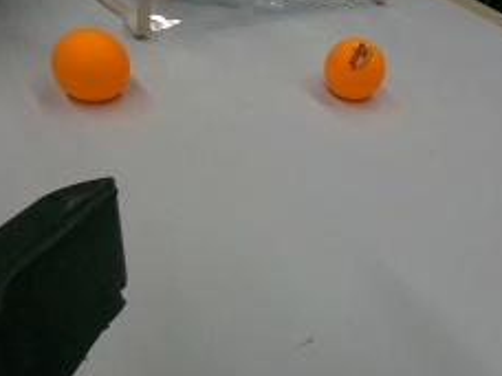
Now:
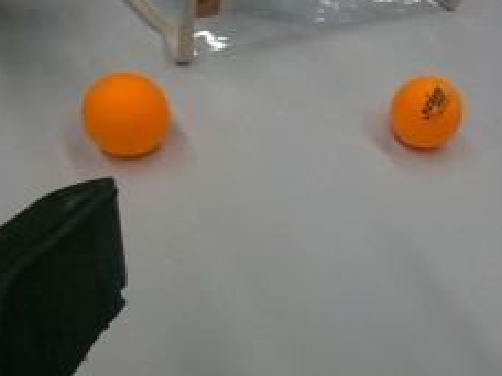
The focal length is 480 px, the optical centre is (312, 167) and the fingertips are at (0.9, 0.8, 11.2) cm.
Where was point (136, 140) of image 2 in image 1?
[101, 86]
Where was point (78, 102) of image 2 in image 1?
[47, 53]
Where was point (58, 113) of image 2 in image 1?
[27, 69]
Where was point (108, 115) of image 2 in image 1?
[75, 61]
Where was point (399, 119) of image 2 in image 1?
[331, 74]
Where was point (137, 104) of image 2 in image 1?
[101, 53]
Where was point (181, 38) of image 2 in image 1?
[139, 15]
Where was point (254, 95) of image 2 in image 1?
[205, 61]
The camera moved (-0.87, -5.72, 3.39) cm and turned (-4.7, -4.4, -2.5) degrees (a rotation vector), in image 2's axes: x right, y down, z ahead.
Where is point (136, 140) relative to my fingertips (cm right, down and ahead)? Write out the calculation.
Same point in image 1: (101, 86)
Lens distortion: small
With the camera's turn undone = (101, 86) rotated by (4.7, 4.4, 2.5) degrees = (145, 40)
Shift in y = 40 − 140 = -100 px
Pixels from centre = 40 − 167 = -127 px
Depth = (focal length × move down − pixels from centre × move ahead) / shift = (480 × (-5.72) − (-127) × 3.39) / (-100) = (-2745.6 − (-430.53)) / (-100) = -2315.07 / (-100) = 23.2 cm
Right of the camera = (x − centre x) × depth / focal length = (136 − 312) × 23.2 / 480 = -8.5 cm
Down from the camera = (y − centre y) × depth / focal length = (140 − 167) × 23.2 / 480 = -1.3 cm
Offset = (right, down, depth) − fingertips = (-8.5, -1.3, 23.2) − (0.9, 0.8, 11.2) = (-9.4, -2.1, 12.0) cm
Would closing now pinch that exact spot? no
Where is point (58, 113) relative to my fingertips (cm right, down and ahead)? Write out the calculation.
Same point in image 1: (27, 69)
Lens distortion: small
With the camera's turn undone = (27, 69) rotated by (4.7, 4.4, 2.5) degrees = (75, 21)
Shift in y = 21 − 113 = -92 px
Pixels from centre = 21 − 167 = -146 px
Depth = (focal length × move down − pixels from centre × move ahead) / shift = (480 × (-5.72) − (-146) × 3.39) / (-92) = (-2745.6 − (-494.94)) / (-92) = -2250.66 / (-92) = 24.5 cm
Right of the camera ≈ -13.1 cm
Down from the camera ≈ -2.8 cm
Offset = (right, down, depth) − fingertips = (-13.1, -2.8, 24.5) − (0.9, 0.8, 11.2) = (-14.0, -3.6, 13.3) cm
Would closing now pinch that exact spot? no
